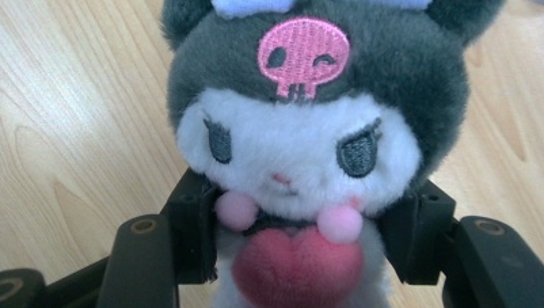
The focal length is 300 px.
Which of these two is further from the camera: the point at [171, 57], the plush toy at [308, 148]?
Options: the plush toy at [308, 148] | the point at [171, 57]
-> the point at [171, 57]
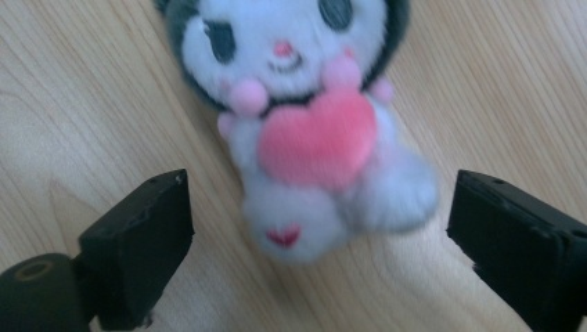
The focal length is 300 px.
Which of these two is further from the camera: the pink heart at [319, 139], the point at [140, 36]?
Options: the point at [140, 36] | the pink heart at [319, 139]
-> the point at [140, 36]
